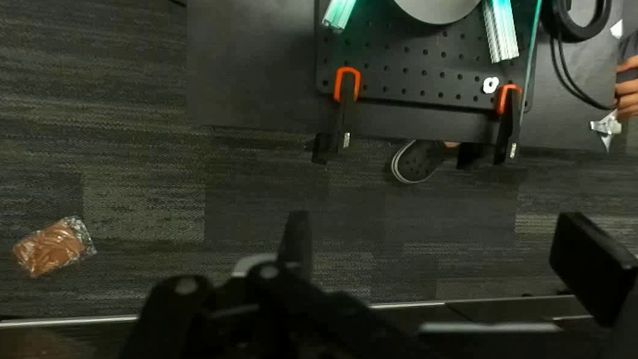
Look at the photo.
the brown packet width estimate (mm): 114
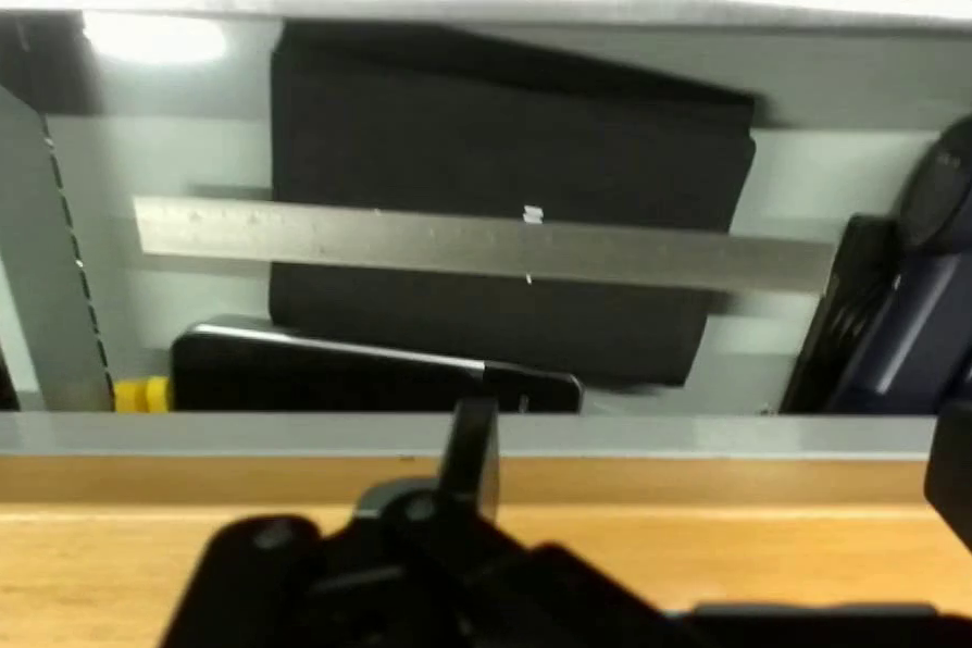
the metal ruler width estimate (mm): 25
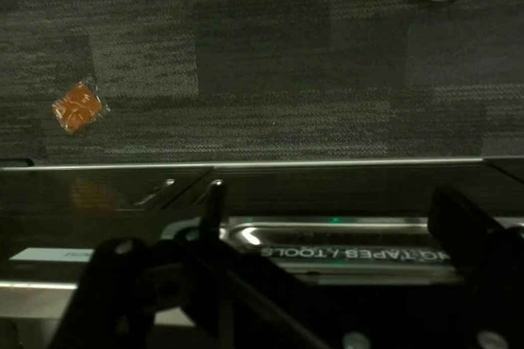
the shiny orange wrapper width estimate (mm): 118
